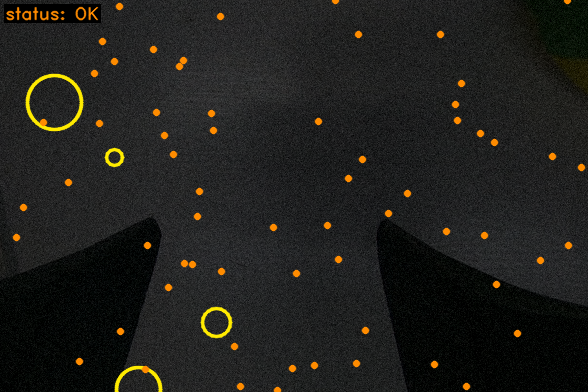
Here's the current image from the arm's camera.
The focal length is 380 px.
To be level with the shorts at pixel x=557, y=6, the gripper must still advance 4 in.
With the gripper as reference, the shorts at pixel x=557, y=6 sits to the right.
